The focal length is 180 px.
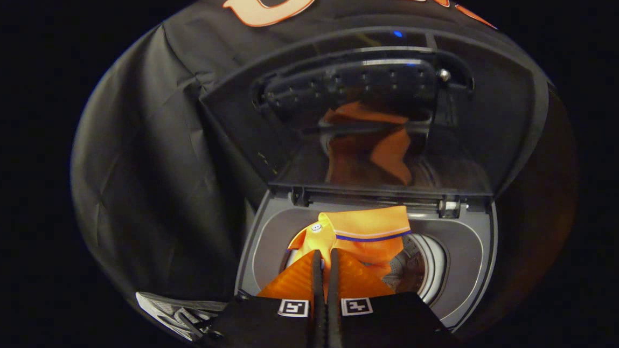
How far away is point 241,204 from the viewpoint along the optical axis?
2.683 feet

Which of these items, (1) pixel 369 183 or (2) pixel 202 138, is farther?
(2) pixel 202 138

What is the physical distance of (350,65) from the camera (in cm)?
11.2

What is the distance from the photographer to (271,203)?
0.960 ft

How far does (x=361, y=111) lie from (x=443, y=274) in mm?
272

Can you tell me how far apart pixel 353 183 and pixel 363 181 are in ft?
0.049

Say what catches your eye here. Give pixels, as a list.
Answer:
- washing machine [472, 262]
- striped collar [364, 237]
- open lid [493, 138]

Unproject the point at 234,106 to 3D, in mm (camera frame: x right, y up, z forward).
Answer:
(-95, 96, 190)

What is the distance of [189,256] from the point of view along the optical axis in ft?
1.758

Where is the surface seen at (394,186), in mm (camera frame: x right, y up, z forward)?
(99, -16, 189)

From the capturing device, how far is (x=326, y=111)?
0.514ft

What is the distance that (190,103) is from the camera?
0.502 meters

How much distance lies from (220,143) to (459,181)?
2.542 feet

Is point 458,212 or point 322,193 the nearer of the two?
point 458,212

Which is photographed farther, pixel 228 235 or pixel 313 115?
pixel 228 235

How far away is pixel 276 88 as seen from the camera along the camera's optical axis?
0.152m

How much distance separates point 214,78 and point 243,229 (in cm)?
80.2

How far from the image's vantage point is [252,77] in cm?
14.9
